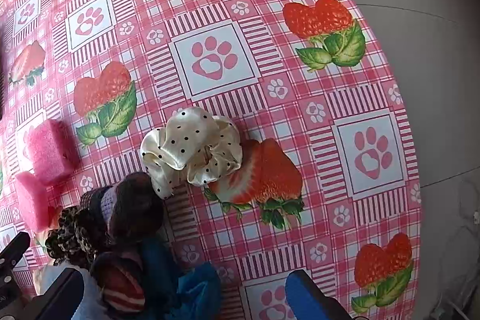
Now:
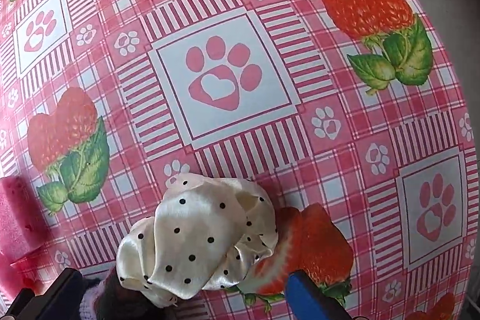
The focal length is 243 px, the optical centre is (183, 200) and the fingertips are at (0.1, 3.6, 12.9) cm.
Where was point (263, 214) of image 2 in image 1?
[232, 133]
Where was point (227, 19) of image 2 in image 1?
[219, 26]
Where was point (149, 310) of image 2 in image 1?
[153, 204]
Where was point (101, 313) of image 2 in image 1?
[121, 191]
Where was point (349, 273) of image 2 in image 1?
[300, 192]
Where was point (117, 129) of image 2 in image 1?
[144, 88]
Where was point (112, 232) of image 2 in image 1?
[131, 157]
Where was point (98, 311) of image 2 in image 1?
[119, 191]
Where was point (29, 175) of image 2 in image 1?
[71, 119]
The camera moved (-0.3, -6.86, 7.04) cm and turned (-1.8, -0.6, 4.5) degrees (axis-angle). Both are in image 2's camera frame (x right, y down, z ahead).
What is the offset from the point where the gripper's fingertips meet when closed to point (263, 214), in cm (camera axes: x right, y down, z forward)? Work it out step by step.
Match in image 1: (232, 133)
Lens distortion: small
With the camera's turn undone = (232, 133) rotated by (1.8, 0.6, -4.5) degrees = (229, 121)
Shift in y = 121 - 214 = -93 px
Pixels from centre = 121 - 200 = -79 px
Depth = (focal length · move down - pixels from centre · move ahead) / shift = (243 · (-6.86) - (-79) · 7.04) / (-93) = (-1666.98 - (-556.16)) / (-93) = -1110.82 / (-93) = 11.9 cm
Right of the camera ≈ 4.1 cm
Down from the camera ≈ 0.7 cm
From the fingertips = (right, down, depth) - fingertips = (4.1, 0.7, 11.9) - (0.1, 3.6, 12.9) = (4.0, -2.9, -1.0) cm
Would closing now pinch that exact spot? no
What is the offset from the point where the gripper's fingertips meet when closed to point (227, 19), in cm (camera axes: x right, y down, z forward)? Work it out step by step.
Match in image 1: (219, 26)
Lens distortion: too large to triangulate
Estimated depth ≈ 11.6 cm
Right of the camera ≈ 2.7 cm
Down from the camera ≈ -11.0 cm
From the fingertips = (right, down, depth) - fingertips = (2.7, -11.0, 11.6) - (0.1, 3.6, 12.9) = (2.6, -14.6, -1.3) cm
Would closing now pinch that exact spot? no
